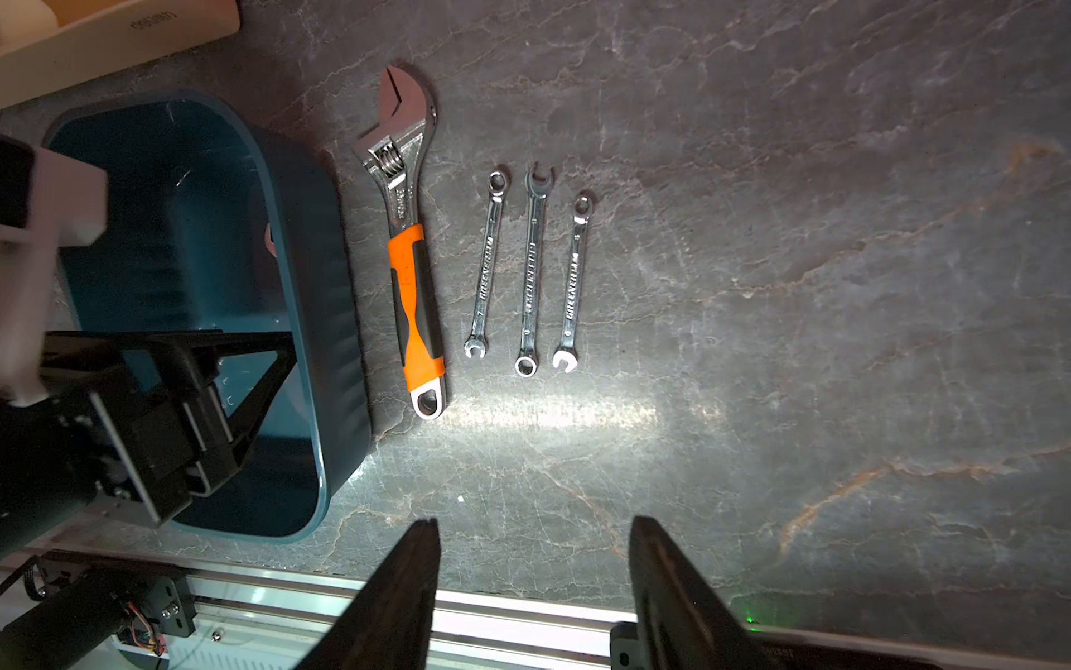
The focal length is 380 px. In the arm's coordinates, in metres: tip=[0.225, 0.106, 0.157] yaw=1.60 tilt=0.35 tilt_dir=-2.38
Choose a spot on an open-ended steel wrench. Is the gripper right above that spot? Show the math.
Open-ended steel wrench: pixel (585, 205)
Spot straight below the gripper: (587, 365)
Error right in the picture: about -0.003 m
Error up in the picture: about 0.089 m
Picture right, in the arm's axes = (cos(yaw), sin(yaw)) = (cos(1.60), sin(1.60)) = (-0.029, 1.000)
Picture up, in the arm's axes = (-sin(yaw), cos(yaw)) = (-1.000, -0.029)
Move = error right * picture right + error up * picture up = -0.003 * (-0.029, 1.000) + 0.089 * (-1.000, -0.029) = (-0.089, -0.006) m
Target = tip + move = (0.225, 0.106) + (-0.089, -0.006) = (0.136, 0.100) m
Length of the move = sqrt((-0.089)^2 + (-0.006)^2) = 0.089 m
Lined up (within 0.02 m)? 0.089 >= 0.02, so no
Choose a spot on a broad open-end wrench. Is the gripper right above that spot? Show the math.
Broad open-end wrench: pixel (537, 185)
Spot straight below the gripper: (587, 365)
Error right in the picture: about -0.031 m
Error up in the picture: about 0.100 m
Picture right, in the arm's axes = (cos(yaw), sin(yaw)) = (cos(1.60), sin(1.60)) = (-0.029, 1.000)
Picture up, in the arm's axes = (-sin(yaw), cos(yaw)) = (-1.000, -0.029)
Move = error right * picture right + error up * picture up = -0.031 * (-0.029, 1.000) + 0.100 * (-1.000, -0.029) = (-0.099, -0.034) m
Target = tip + move = (0.225, 0.106) + (-0.099, -0.034) = (0.126, 0.072) m
Length of the move = sqrt((-0.099)^2 + (-0.034)^2) = 0.105 m
Lined up (within 0.02 m)? 0.105 >= 0.02, so no
